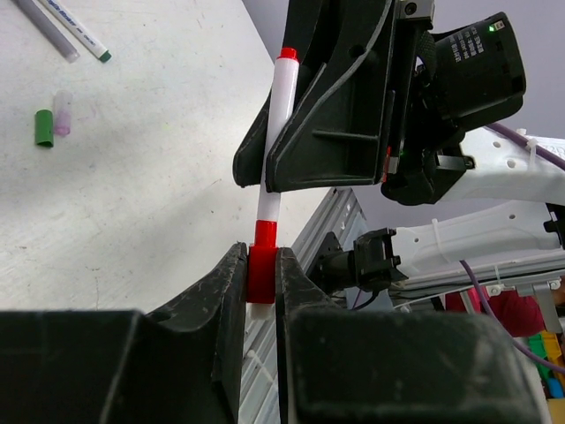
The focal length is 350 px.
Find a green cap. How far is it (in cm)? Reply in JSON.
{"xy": [44, 117], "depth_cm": 29.0}
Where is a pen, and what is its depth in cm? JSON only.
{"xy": [41, 22], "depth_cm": 31.3}
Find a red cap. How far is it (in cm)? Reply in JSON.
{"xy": [287, 52], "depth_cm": 14.3}
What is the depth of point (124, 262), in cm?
32.2
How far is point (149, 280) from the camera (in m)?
0.34
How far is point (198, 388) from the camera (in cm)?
6.1
